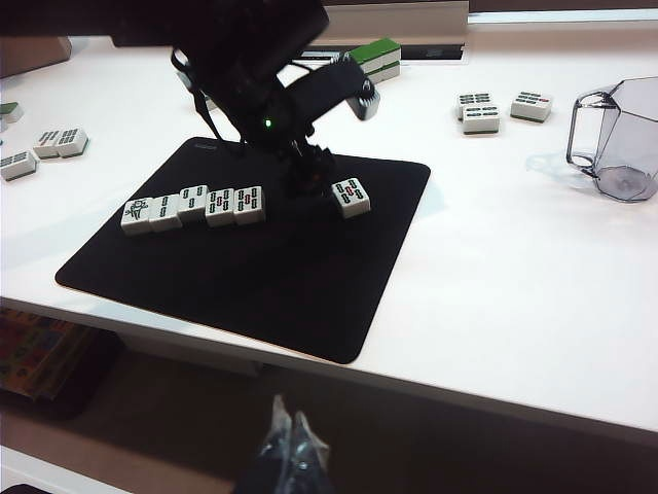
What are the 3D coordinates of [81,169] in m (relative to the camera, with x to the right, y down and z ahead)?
(-0.367, -0.110, 0.681)

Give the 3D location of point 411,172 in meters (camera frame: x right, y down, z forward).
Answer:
(0.094, -0.089, 0.571)

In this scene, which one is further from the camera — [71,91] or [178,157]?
[71,91]

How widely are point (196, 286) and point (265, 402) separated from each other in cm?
87.8

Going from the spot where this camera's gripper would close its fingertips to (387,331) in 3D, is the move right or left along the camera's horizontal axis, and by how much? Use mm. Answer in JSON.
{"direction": "right", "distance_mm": 56}

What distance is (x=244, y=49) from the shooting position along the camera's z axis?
358 millimetres

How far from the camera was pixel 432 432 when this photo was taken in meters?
1.163

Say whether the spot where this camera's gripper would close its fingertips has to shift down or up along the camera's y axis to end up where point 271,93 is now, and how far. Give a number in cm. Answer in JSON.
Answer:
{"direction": "up", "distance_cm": 16.6}

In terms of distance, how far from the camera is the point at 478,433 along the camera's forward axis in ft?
3.764

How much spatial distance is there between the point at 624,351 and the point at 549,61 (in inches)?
19.92

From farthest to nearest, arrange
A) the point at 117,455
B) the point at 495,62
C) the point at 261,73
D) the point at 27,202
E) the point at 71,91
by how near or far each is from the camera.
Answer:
the point at 117,455
the point at 71,91
the point at 495,62
the point at 27,202
the point at 261,73

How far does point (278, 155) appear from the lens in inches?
17.65

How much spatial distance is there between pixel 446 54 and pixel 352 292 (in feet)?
1.686

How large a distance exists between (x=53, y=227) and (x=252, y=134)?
341 mm

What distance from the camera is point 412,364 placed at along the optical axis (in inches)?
15.56

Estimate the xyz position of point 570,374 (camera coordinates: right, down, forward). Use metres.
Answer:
(0.186, 0.102, 0.372)

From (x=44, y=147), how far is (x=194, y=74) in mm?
467

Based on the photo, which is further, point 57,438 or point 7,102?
point 57,438

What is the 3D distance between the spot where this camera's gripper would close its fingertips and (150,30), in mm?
316

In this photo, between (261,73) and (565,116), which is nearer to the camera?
(261,73)

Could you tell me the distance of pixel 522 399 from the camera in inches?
14.30

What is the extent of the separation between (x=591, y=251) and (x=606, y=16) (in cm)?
55.4

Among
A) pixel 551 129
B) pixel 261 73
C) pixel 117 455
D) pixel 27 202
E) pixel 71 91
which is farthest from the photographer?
pixel 117 455

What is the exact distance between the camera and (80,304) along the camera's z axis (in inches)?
19.56

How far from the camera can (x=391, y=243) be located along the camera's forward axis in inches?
19.43

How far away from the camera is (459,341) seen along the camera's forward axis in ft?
1.329

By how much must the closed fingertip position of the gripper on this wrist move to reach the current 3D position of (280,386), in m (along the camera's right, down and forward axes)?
(-0.144, 0.355, 1.207)
